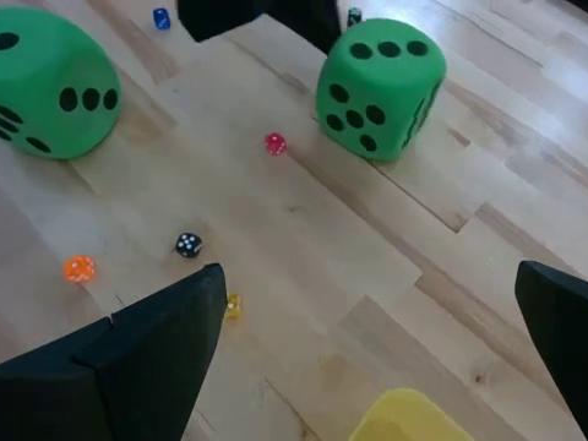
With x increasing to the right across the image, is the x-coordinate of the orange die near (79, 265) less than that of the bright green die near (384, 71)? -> Yes
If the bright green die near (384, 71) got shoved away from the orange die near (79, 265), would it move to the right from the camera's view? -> Yes
